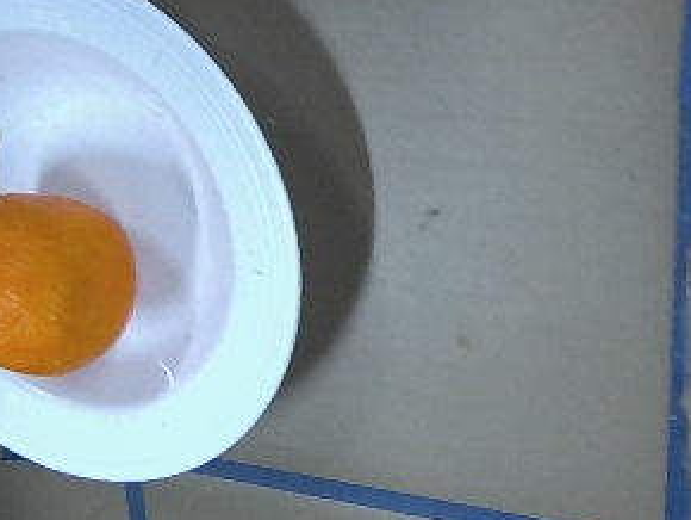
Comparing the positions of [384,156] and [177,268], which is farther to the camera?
[177,268]

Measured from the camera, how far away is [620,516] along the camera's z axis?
42.9cm

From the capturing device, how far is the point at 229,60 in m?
0.423

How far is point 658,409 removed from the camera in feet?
1.331

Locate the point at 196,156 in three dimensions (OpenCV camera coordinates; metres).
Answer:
(-0.057, -0.040, 0.425)

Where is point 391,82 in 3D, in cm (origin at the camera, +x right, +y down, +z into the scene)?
(1.7, -6.5, 39.9)

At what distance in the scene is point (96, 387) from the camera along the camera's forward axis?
484 millimetres

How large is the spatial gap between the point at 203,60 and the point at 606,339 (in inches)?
6.92

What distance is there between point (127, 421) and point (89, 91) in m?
0.139

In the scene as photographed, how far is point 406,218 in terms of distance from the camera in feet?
1.371

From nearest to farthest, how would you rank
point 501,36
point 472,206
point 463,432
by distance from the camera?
point 501,36 < point 472,206 < point 463,432

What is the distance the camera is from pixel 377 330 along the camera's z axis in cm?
44.2

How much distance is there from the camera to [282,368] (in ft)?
1.391

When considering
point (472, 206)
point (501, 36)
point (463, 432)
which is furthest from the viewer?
point (463, 432)

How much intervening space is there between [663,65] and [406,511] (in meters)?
0.217

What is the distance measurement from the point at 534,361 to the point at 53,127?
0.217 m

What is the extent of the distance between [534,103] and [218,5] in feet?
0.416

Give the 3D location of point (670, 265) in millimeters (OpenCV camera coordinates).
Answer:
(113, 2, 383)

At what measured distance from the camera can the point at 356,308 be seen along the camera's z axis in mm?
442

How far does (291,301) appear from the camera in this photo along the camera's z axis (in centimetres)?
41.1

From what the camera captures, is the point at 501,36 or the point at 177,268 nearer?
the point at 501,36

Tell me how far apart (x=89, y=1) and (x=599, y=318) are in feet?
0.714
